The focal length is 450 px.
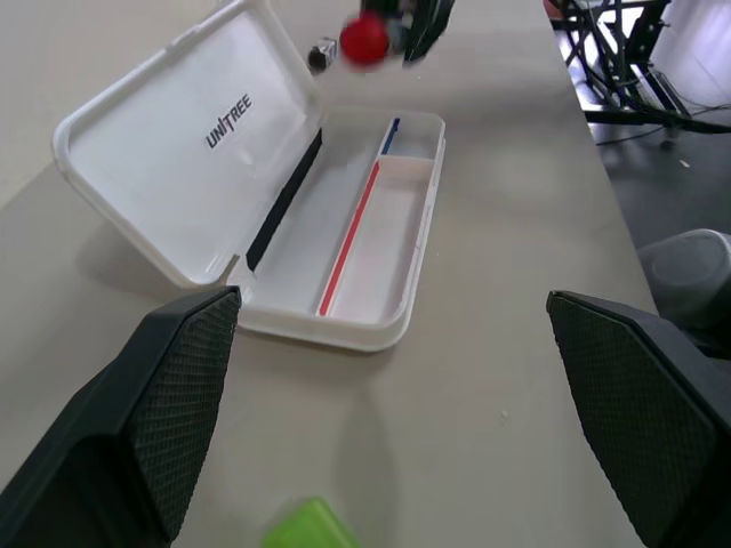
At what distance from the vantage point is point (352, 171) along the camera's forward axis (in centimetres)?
29.6

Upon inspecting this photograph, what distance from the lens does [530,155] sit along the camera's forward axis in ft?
1.008

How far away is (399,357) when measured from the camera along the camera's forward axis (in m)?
0.202

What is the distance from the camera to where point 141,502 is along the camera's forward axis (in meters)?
0.062

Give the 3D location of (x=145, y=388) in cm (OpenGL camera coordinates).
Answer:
(-3.0, -1.6, -6.1)

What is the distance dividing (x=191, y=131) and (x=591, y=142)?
0.876ft

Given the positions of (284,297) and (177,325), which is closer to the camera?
(177,325)

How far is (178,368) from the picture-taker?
69 mm

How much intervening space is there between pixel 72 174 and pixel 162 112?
0.058 m

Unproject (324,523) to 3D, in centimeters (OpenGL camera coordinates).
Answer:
(-1.4, -8.6, -15.4)

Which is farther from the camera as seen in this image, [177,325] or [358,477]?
[358,477]

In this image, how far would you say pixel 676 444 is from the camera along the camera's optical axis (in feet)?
0.202

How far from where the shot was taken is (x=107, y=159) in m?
0.183

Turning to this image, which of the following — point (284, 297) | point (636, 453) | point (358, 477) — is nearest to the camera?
point (636, 453)

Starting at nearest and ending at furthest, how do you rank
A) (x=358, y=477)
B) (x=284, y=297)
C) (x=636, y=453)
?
(x=636, y=453) < (x=358, y=477) < (x=284, y=297)

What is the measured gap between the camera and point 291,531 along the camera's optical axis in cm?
15.3

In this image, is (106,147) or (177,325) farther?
(106,147)

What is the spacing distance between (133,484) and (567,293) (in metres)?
0.086

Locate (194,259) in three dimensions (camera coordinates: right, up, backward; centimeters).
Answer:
(-8.1, 0.7, -21.3)

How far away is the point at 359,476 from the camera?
0.547ft

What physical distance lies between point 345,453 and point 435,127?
0.234m

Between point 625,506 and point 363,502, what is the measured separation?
10.7 centimetres
